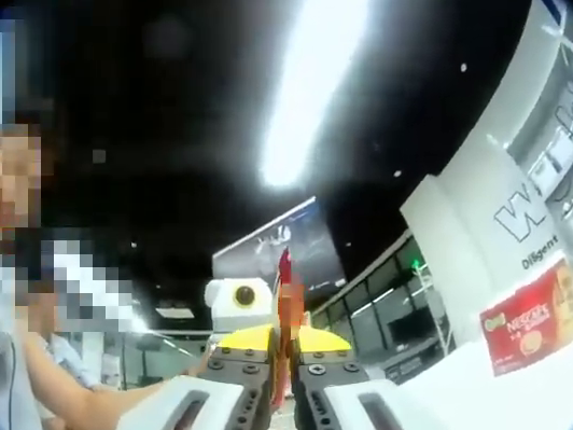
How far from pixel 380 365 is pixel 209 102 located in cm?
276.3

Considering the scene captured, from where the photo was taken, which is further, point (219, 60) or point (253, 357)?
point (219, 60)

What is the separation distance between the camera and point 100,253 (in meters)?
2.610

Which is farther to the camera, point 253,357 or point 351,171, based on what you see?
point 351,171

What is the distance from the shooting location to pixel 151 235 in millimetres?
2590

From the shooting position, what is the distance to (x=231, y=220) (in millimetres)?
2651

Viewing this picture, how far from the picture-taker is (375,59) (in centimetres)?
146.0

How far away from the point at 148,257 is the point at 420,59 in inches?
160.58

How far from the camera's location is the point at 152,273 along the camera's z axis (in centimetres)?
315.9

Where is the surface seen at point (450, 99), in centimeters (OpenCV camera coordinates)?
(173.4, -122.6, 170.6)

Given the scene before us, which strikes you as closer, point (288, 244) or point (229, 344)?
point (229, 344)

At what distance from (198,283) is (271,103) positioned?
3098 millimetres

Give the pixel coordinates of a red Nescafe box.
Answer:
(532, 320)

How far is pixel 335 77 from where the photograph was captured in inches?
57.23

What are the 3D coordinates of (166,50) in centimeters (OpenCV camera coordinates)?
(-91.2, -127.4, 122.1)

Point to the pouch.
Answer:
(285,290)

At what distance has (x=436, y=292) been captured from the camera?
1.939m

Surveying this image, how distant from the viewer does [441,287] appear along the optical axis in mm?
2128

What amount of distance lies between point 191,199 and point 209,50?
154.5 centimetres
